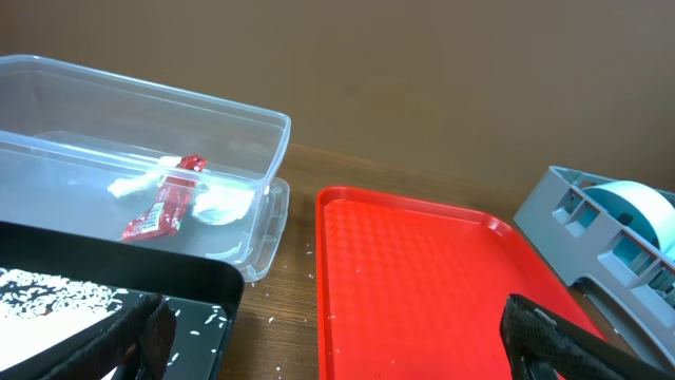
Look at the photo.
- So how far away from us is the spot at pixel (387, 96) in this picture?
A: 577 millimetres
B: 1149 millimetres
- A
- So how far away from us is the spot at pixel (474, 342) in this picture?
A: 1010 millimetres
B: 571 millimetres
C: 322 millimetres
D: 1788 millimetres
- C
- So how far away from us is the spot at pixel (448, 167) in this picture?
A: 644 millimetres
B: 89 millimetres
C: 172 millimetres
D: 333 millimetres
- A
